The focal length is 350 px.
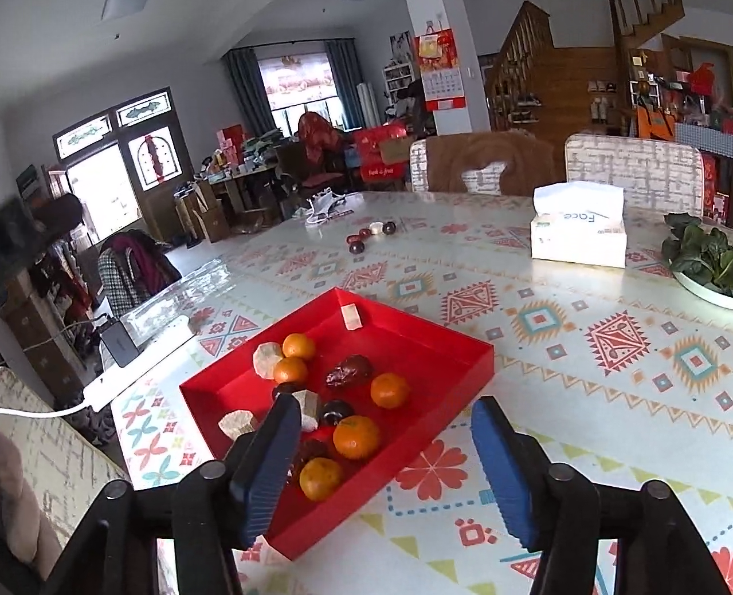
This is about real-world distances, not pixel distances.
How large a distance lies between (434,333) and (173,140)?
5707 mm

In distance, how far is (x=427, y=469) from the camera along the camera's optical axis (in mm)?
237

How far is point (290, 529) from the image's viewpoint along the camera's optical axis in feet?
0.586

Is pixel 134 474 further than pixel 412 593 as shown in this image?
Yes

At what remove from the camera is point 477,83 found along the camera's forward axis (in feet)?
7.704

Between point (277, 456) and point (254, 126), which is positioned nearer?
point (277, 456)

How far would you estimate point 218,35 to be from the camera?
3826mm

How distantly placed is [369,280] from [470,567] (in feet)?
1.370

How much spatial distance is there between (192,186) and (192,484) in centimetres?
521.8

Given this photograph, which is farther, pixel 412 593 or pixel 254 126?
pixel 254 126

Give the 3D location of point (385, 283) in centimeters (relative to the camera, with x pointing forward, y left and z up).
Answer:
(50.8, -2.8, 2.1)

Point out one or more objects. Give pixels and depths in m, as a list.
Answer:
- red tray (447, 367): 0.323 m
- white tissue box (579, 228): 0.398 m
- black adapter (119, 344): 0.423 m

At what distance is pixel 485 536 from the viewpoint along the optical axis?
0.583 feet

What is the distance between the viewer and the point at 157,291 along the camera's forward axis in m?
1.206

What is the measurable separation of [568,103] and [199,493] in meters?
4.109

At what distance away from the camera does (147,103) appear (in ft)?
13.082

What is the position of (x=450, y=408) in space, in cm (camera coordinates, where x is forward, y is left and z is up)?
(26.2, -6.6, -8.7)

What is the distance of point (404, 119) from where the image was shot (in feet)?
9.266
